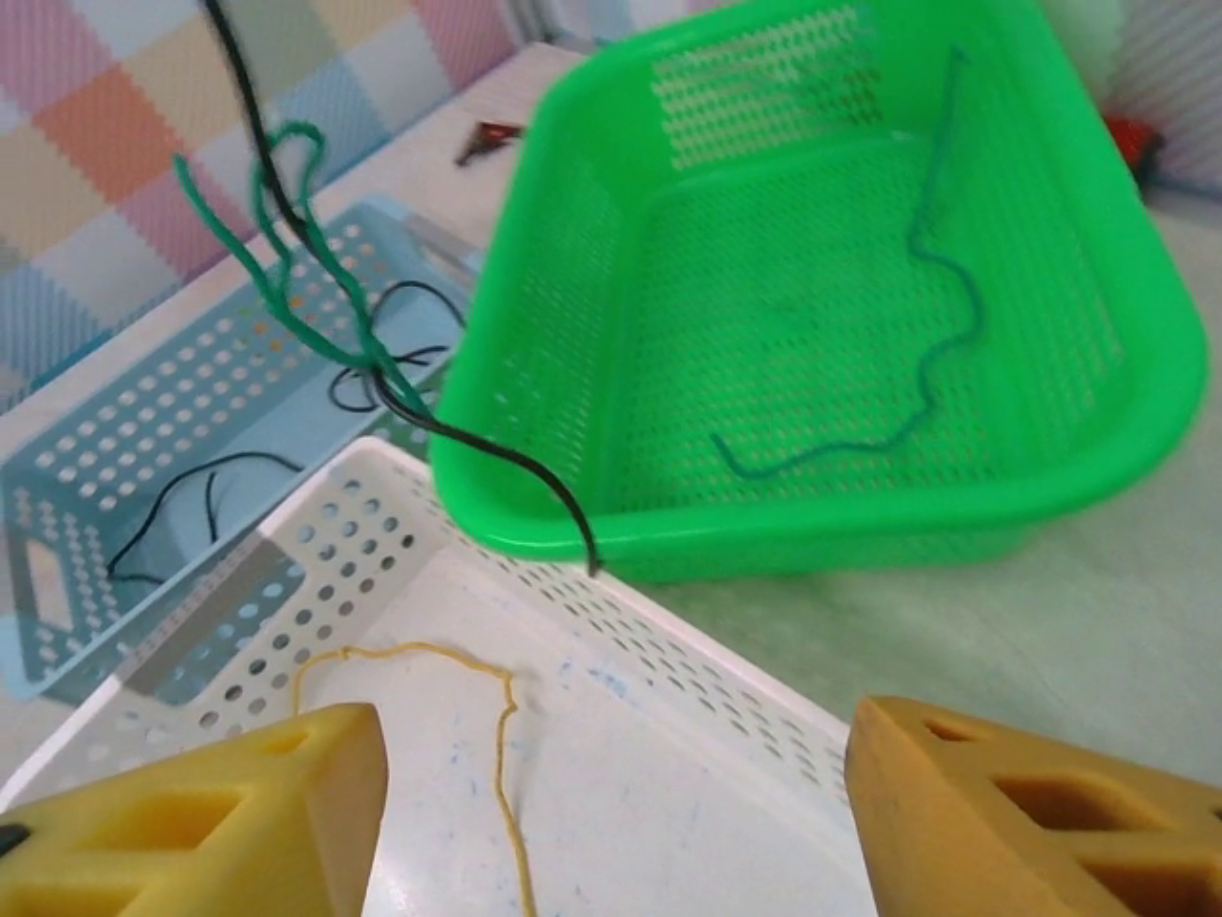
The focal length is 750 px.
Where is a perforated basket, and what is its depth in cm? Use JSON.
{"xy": [722, 258], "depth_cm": 45.9}
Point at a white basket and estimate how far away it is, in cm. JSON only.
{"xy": [676, 782], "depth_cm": 28.7}
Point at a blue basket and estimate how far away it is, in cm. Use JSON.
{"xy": [231, 383], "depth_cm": 50.5}
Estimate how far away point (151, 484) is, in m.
0.50
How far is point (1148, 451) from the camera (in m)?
0.21
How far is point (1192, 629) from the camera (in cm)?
26.2
